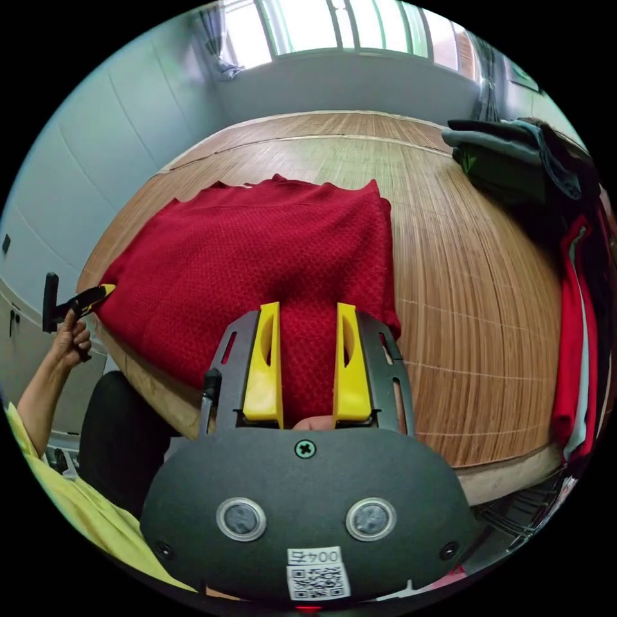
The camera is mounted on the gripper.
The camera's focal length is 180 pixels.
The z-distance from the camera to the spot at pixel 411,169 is 345 millimeters.
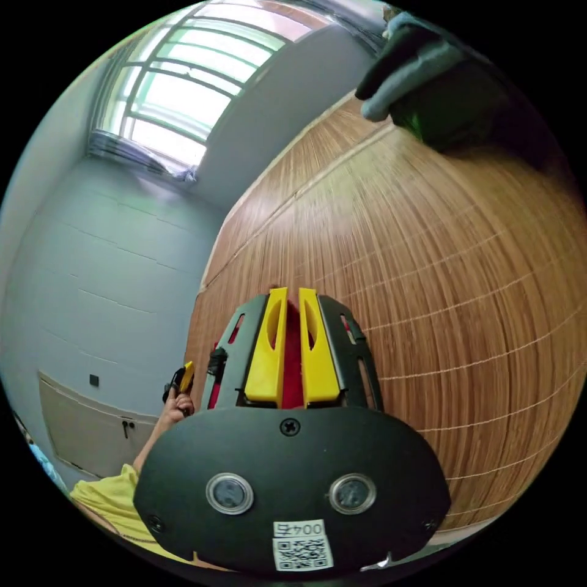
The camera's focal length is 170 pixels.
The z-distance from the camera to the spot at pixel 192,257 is 1925 millimeters.
